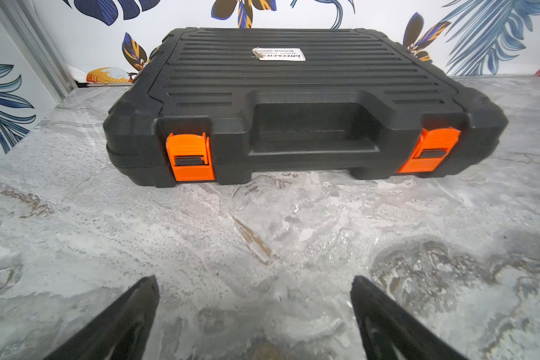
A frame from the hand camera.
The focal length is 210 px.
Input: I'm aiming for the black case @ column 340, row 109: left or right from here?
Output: right
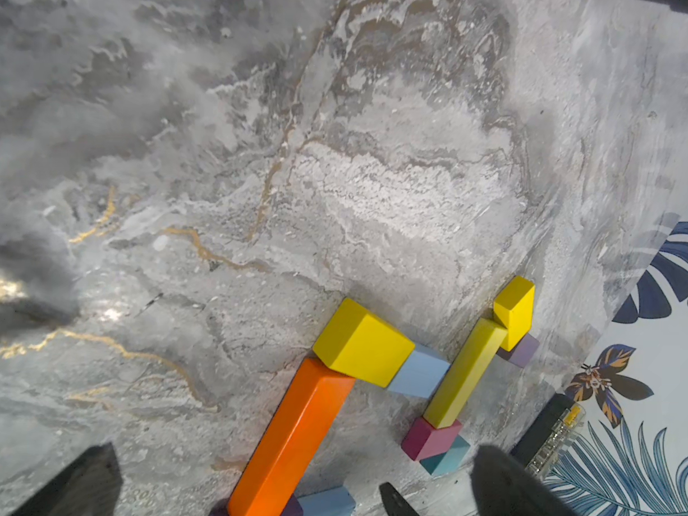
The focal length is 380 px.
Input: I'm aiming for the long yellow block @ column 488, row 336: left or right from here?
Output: right
